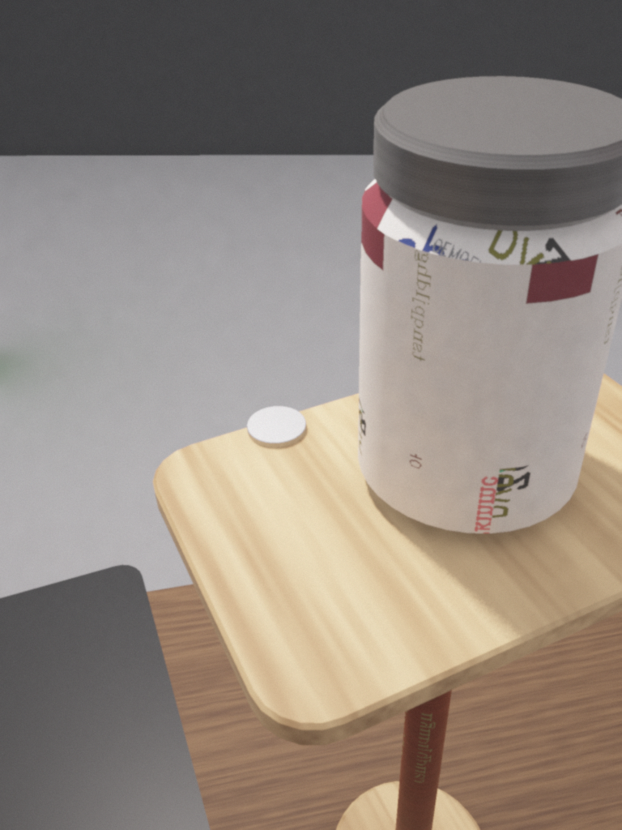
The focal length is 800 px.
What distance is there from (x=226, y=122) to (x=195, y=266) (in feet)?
3.394

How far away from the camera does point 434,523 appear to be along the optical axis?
0.666 feet

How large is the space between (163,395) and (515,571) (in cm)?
190.9

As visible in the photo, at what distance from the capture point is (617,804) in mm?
387

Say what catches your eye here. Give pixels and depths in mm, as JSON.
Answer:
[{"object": "coin", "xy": [276, 426], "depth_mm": 244}]

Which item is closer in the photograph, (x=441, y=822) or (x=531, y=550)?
(x=531, y=550)

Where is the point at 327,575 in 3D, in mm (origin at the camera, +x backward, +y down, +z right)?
(-199, 40, 4)

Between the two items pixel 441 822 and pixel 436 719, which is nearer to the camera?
pixel 436 719

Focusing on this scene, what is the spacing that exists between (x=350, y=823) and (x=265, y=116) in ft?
10.783

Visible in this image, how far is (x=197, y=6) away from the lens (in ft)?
10.137

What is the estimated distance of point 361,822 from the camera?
37.5 centimetres

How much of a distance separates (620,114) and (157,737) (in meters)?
0.373

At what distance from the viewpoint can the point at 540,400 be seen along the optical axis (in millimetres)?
177

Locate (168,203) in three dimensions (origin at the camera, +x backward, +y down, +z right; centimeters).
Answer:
(-304.5, -80.4, -54.0)

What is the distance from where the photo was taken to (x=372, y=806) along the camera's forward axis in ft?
1.250

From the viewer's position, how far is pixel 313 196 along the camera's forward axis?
306.0 centimetres

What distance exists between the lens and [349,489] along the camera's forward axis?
0.735 ft

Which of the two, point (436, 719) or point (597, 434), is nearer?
point (597, 434)
